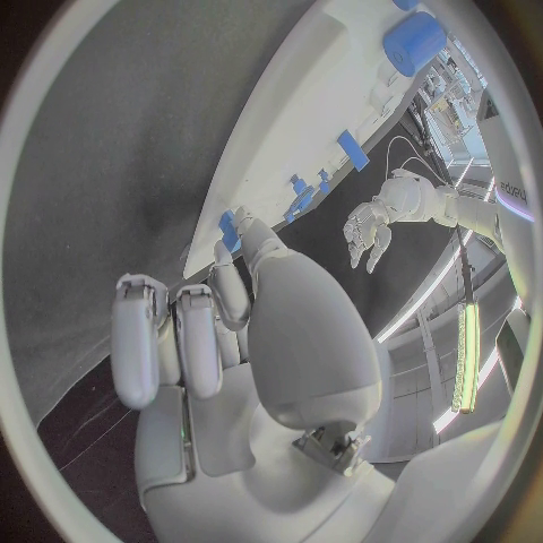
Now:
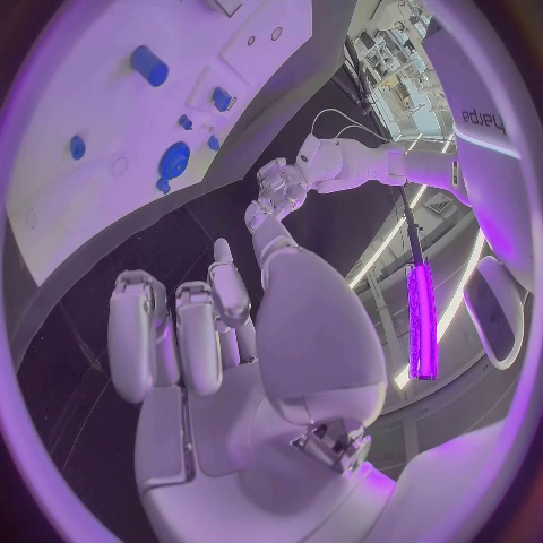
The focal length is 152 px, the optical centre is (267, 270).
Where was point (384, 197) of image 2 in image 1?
[440, 233]
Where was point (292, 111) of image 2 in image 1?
[366, 153]
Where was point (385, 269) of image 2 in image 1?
[436, 308]
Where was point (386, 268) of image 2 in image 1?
[437, 307]
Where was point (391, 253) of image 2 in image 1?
[443, 291]
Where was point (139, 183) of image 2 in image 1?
[271, 218]
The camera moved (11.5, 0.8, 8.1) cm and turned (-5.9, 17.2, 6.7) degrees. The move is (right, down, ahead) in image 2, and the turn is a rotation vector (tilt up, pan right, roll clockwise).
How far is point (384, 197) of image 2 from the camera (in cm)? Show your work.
In image 1: (440, 233)
Lens distortion: too large to triangulate
Depth ≈ 109.0 cm
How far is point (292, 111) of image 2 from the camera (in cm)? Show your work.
In image 1: (366, 153)
Lens distortion: too large to triangulate
Depth ≈ 48.1 cm
